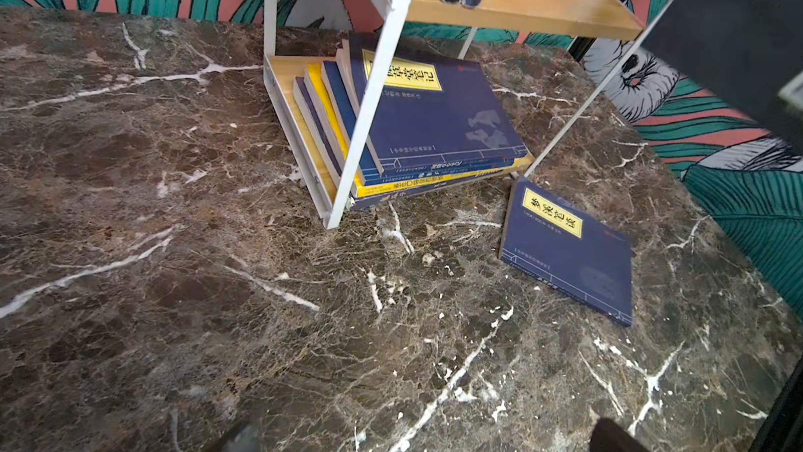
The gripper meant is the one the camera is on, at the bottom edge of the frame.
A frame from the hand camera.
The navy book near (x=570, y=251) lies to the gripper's right.
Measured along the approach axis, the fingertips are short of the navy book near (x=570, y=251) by 32 cm.
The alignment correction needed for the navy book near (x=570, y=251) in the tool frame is 20 cm right and 11 cm down.
